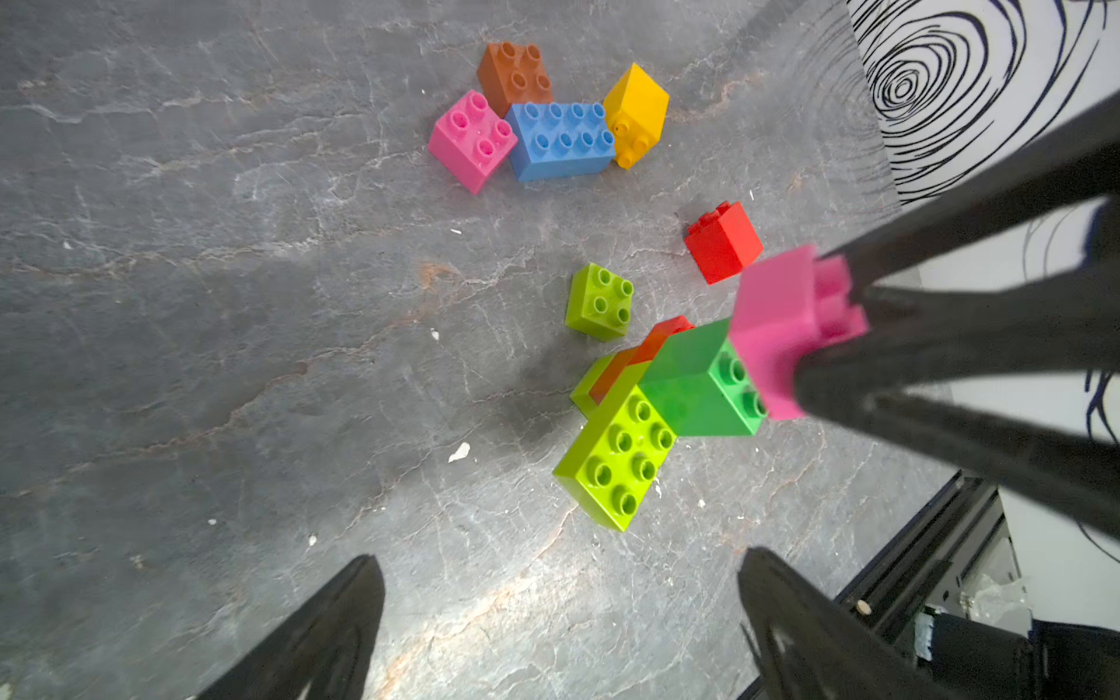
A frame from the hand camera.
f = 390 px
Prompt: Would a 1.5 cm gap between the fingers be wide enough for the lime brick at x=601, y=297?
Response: no

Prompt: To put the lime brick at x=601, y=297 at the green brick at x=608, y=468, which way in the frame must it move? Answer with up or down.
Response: down

